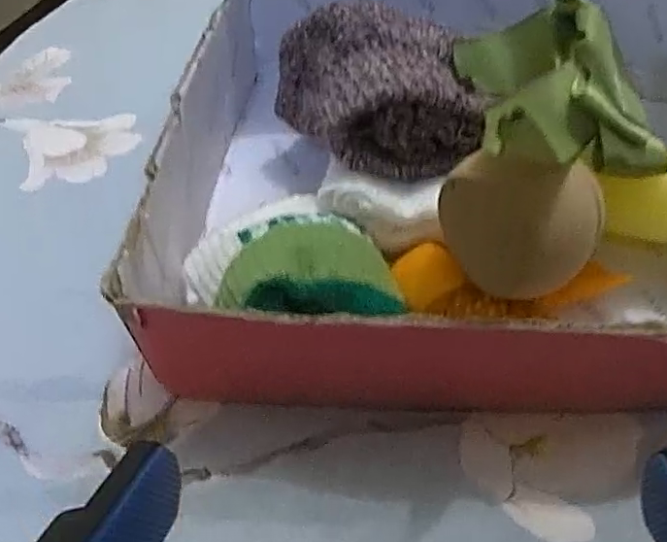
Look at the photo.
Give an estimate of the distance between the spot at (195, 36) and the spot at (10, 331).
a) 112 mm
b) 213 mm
b
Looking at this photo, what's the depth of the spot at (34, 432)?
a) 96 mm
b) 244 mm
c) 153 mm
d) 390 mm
c
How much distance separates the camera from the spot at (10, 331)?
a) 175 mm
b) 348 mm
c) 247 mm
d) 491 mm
a
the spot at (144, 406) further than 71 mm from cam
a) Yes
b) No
a
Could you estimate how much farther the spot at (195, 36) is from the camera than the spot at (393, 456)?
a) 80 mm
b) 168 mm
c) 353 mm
b
